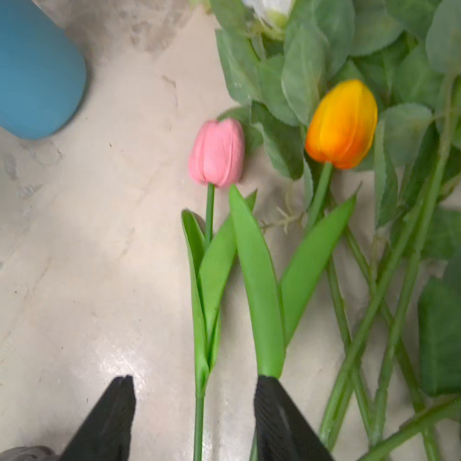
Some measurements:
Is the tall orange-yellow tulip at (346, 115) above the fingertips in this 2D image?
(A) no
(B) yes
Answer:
(B) yes
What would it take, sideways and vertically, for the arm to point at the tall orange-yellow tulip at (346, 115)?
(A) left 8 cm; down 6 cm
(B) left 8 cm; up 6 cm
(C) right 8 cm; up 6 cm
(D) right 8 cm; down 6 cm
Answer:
(C) right 8 cm; up 6 cm
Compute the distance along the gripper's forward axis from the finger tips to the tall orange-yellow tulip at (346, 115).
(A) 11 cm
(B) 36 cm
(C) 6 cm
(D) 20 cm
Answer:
(A) 11 cm
